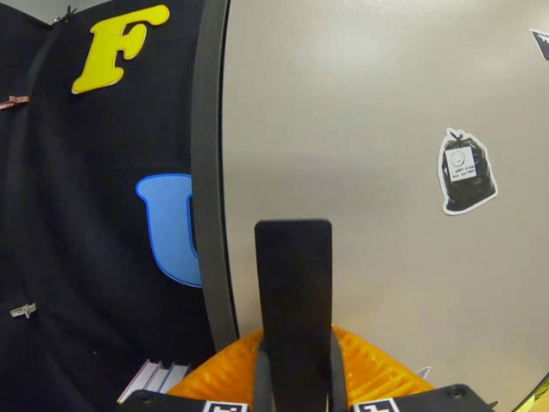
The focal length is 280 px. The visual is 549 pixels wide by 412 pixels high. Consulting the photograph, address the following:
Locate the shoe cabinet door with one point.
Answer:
(341, 142)

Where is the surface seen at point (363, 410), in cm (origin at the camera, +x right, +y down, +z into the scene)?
(2.4, 6.7, 5.7)

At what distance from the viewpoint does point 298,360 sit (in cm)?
10.2

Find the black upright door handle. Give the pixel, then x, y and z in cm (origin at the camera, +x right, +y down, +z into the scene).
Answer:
(294,311), at (0.7, 4.6, 10.2)

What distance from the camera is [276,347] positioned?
10.2 centimetres

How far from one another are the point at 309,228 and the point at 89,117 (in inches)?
30.03

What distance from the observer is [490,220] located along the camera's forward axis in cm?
12.8

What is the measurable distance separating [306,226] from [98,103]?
754 millimetres

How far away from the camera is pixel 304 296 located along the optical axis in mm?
101

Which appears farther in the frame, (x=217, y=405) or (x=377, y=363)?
(x=377, y=363)

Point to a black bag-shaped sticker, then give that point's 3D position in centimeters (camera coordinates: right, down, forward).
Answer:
(467, 173), at (10.3, -2.1, 12.6)

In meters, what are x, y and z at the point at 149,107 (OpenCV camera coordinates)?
(-0.294, -0.260, 0.576)

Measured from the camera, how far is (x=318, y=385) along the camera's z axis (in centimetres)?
10.2

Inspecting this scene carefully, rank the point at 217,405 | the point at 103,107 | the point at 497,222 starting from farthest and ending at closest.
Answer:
the point at 103,107 → the point at 497,222 → the point at 217,405

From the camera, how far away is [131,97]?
1.905 feet

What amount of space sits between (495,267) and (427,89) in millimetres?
128

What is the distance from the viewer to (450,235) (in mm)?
129

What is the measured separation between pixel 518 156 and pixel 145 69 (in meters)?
0.745

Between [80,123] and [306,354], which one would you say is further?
[80,123]

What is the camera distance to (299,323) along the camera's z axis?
102mm
